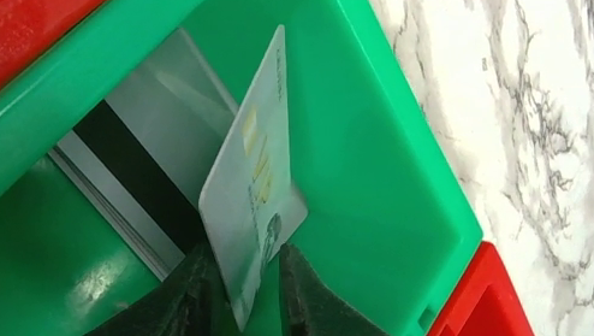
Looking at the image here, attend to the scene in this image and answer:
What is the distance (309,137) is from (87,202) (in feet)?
0.23

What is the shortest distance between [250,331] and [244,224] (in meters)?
0.05

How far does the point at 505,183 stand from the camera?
1.062 feet

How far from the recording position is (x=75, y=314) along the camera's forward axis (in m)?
0.16

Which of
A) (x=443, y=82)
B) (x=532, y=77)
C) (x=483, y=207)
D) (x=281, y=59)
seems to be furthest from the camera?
(x=532, y=77)

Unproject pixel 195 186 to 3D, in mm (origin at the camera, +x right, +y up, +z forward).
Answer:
(-33, -6, 170)

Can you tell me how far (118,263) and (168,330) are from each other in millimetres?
92

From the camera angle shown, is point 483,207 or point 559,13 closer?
point 483,207

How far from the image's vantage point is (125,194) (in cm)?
15.5

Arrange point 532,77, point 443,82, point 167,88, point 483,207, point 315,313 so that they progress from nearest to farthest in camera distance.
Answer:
point 315,313 < point 167,88 < point 443,82 < point 483,207 < point 532,77

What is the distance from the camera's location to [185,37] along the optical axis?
16.3 centimetres

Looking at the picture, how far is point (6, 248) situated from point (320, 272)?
9.9 centimetres

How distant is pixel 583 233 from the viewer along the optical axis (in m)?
0.41

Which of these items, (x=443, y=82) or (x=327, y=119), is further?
(x=443, y=82)

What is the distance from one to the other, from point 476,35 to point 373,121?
17.9cm

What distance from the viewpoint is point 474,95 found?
0.962 feet

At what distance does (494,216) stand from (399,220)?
0.18m

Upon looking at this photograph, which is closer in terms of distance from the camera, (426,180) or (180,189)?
(426,180)

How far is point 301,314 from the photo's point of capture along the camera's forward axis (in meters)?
0.09

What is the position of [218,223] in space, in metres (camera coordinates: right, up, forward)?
(-0.018, -0.012, 0.116)

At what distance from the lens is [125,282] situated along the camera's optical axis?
0.17 metres

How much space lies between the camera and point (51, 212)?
15.2 cm

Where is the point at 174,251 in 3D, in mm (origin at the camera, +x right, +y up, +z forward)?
(-40, -27, 168)
